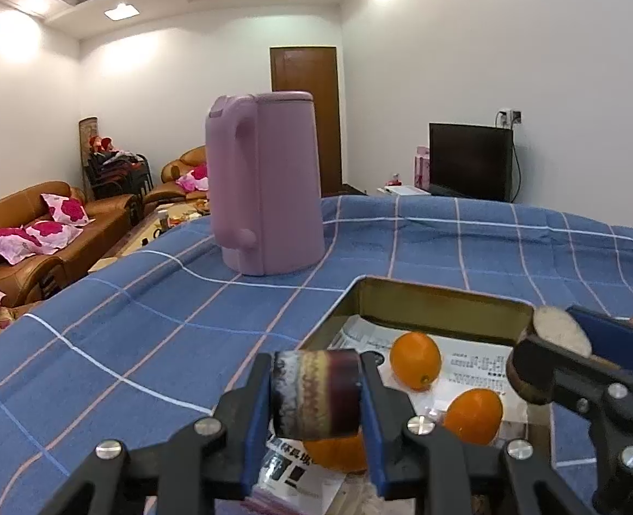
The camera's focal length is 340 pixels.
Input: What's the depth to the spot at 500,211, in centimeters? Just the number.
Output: 43.2
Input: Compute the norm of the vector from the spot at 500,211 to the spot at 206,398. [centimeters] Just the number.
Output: 44.5
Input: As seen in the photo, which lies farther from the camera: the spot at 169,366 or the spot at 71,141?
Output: spot at 71,141
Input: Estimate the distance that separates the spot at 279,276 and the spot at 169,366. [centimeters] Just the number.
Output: 18.2
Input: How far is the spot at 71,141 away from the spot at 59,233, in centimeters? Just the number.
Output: 216.8
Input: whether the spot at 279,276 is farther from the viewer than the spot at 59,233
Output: No.
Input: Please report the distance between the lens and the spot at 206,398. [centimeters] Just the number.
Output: 20.7
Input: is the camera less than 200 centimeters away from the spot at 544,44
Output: Yes.
